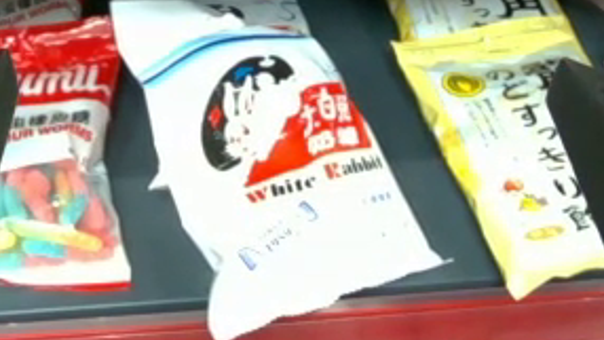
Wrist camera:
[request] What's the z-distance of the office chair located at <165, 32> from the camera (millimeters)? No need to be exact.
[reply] I don't see the office chair anywhere in the frame.
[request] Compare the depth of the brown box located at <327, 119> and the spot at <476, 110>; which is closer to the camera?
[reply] I can't spot any brown box.
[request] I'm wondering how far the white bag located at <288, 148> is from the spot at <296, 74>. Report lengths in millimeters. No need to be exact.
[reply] 42 millimetres
